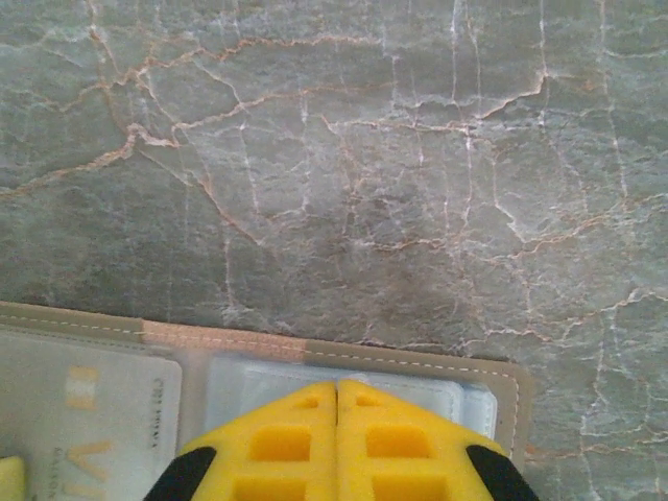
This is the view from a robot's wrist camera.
Can you estimate how far the surface at column 104, row 372 is from the surface at column 193, row 128?
Answer:
0.069 metres
Can you estimate how far the surface at column 346, row 24 is from the surface at column 583, row 458?
Answer:
0.128 metres
Can you estimate how far the surface at column 650, row 315 is from the surface at column 490, row 208?
Answer:
0.049 metres
Give me the range from the camera to the surface at column 650, row 315.
Answer:
0.102 metres
What's the camera's distance to the surface at column 193, row 128?
Answer:
0.107 metres
What's the camera depth reading for the surface at column 346, row 24?
Answer:
0.103 metres
